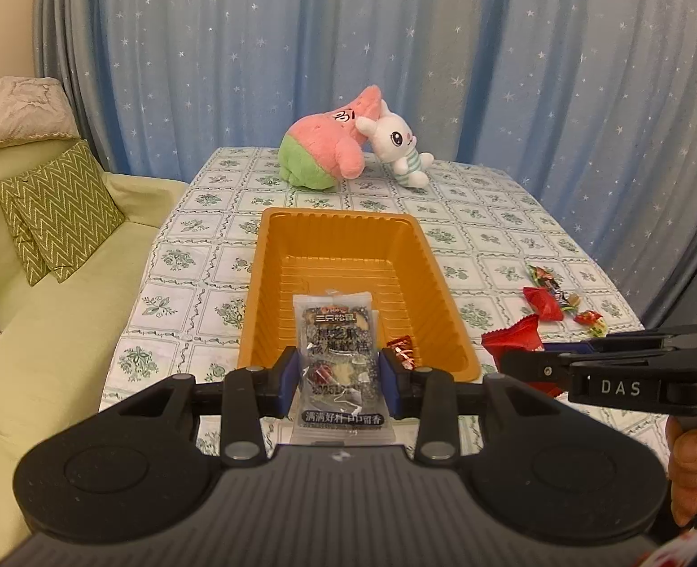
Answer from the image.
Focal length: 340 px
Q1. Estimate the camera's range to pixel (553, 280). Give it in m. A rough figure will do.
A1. about 0.47 m

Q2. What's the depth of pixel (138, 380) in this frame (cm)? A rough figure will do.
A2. about 29 cm

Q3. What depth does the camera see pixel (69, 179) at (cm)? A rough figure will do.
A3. about 79 cm

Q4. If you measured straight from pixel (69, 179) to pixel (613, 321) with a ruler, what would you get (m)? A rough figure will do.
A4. about 1.49 m

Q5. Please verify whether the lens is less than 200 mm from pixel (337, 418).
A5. yes

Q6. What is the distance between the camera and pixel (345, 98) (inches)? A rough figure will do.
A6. about 33 in

